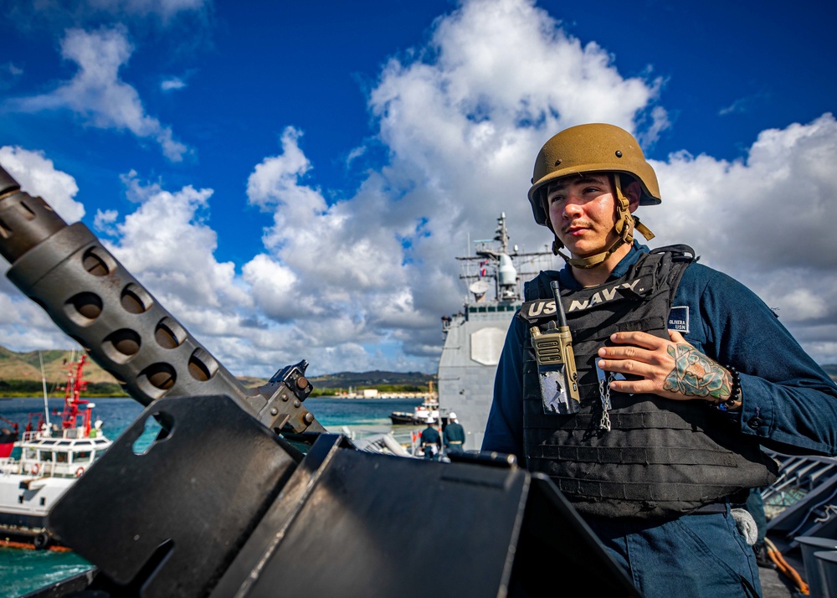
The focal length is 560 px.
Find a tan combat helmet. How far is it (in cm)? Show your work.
Position in the image: (594, 160)
Edges: (567, 130), (629, 244)
Span in the image = sqrt((629 - 567)^2 + (244 - 130)^2) = 130 px
Physical span: about 25.5 cm
Depth = focal length * physical span / span in the image = 560 * 25.5 / 130 = 109.8 cm
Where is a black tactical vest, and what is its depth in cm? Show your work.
Position in the image: (641, 426)
Edges: (543, 273), (679, 514)
Span in the image = sqrt((679 - 543)^2 + (514 - 273)^2) = 277 px
Physical span: about 46.7 cm
Depth = focal length * physical span / span in the image = 560 * 46.7 / 277 = 94.4 cm
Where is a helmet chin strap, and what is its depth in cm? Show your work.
Position in the image: (618, 227)
Edges: (570, 265), (630, 213)
Span in the image = sqrt((630 - 570)^2 + (265 - 213)^2) = 79 px
Physical span: about 15.3 cm
Depth = focal length * physical span / span in the image = 560 * 15.3 / 79 = 108.5 cm
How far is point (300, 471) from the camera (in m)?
0.658
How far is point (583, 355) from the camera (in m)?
1.014
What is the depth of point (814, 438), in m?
0.850
